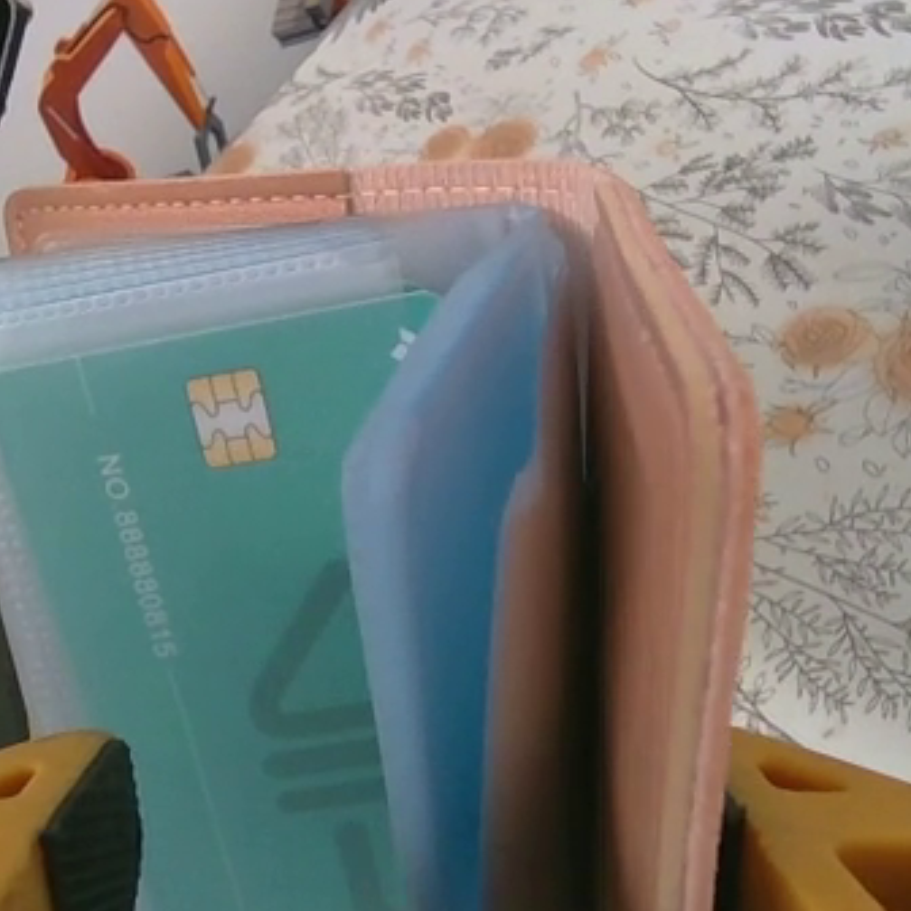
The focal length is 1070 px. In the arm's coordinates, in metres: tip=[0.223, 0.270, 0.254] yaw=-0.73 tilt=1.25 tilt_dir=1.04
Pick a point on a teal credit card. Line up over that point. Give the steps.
Teal credit card: pixel (172, 464)
Going straight down, the gripper lands: below the picture
Gap right in the picture ≈ -0.020 m
Gap up in the picture ≈ 0.034 m
Picture right, in the arm's axes = (cos(yaw), sin(yaw)) = (cos(-0.73), sin(-0.73)) = (0.745, -0.667)
Picture up, in the arm's axes = (-sin(yaw), cos(yaw)) = (0.667, 0.745)
Move = gap right × picture right + gap up × picture up = -0.020 × (0.745, -0.667) + 0.034 × (0.667, 0.745) = (0.008, 0.039) m
Goal = tip + move = (0.223, 0.270) + (0.008, 0.039) = (0.231, 0.309) m
Length of the move = √(0.008² + 0.039²) = 0.040 m
Lined up before moving (within 0.02 m)? 0.040 ≥ 0.02, so no
